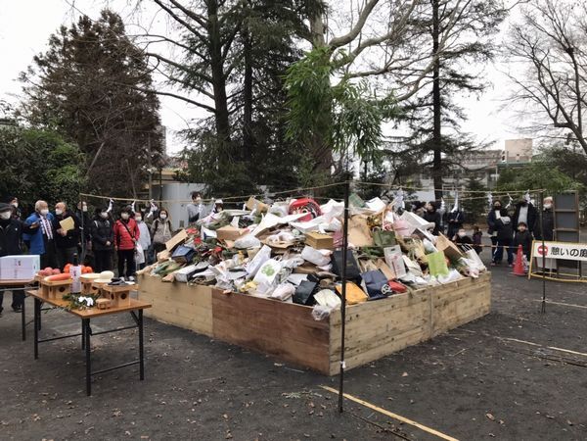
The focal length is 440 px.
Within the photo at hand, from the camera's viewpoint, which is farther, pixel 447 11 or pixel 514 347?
pixel 447 11

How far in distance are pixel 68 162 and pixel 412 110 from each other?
54.7 feet

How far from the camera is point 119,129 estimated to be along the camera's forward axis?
63.0ft

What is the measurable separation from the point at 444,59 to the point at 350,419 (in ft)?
63.6

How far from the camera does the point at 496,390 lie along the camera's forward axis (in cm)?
400

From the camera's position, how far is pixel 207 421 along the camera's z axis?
3.42 metres

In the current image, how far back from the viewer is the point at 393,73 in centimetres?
1792

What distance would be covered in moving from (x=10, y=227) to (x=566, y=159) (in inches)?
1207

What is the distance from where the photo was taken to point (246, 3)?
44.8 feet

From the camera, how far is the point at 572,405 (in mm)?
3719

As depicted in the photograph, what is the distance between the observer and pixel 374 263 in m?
5.39

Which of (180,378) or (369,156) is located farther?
(369,156)

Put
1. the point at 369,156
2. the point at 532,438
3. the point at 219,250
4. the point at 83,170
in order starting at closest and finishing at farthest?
the point at 532,438 → the point at 219,250 → the point at 369,156 → the point at 83,170

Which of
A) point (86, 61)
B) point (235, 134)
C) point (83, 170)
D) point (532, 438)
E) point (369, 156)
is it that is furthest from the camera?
point (86, 61)

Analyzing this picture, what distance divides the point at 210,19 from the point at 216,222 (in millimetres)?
9710

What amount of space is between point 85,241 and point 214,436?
778 centimetres

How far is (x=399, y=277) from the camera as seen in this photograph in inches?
211

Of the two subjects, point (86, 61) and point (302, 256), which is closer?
point (302, 256)

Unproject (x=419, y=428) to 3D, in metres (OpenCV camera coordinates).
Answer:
(0.95, 1.57, 3.30)

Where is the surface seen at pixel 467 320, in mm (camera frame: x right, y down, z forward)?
(2486, 1436, 6270)

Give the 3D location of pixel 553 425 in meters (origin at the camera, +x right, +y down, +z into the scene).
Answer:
(2.00, 1.58, 3.37)

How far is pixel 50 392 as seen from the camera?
4020 millimetres

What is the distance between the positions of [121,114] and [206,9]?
5.80m
